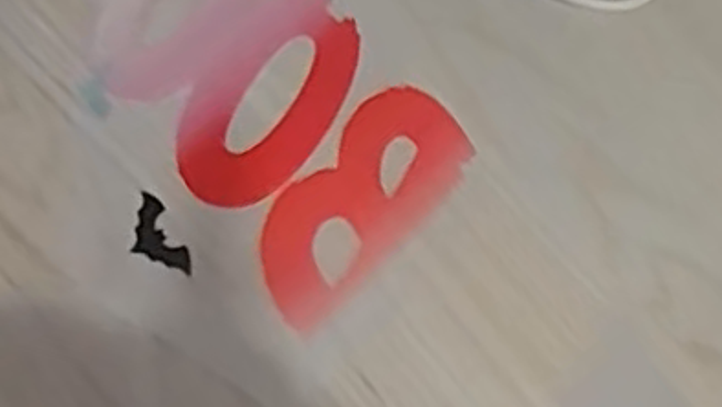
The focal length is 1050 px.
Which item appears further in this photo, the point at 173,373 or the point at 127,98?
the point at 127,98

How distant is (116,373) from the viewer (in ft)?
1.02

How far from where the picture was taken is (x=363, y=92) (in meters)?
0.35

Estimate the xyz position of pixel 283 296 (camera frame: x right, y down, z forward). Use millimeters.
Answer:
(-23, 28, 318)

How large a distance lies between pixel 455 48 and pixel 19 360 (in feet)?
0.55

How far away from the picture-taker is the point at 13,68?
0.34 metres

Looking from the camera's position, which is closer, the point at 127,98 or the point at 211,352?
the point at 211,352

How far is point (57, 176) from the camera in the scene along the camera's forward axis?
13.19 inches

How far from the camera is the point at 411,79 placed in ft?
1.14

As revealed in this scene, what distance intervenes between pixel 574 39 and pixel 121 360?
17.7 centimetres

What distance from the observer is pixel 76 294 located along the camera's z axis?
0.32m

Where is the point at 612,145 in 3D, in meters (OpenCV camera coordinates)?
(0.081, -0.018, 0.333)

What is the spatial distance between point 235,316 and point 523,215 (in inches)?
3.64

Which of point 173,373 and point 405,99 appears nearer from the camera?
point 173,373

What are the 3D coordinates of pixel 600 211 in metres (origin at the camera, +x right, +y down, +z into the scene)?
(0.074, 0.003, 0.323)

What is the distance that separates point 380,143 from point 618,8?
9.5 cm

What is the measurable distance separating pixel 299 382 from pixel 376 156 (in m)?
0.08

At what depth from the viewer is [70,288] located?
12.55 inches

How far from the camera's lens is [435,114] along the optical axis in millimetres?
344

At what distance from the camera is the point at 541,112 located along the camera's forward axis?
33.9cm

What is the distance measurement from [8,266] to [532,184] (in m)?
0.16
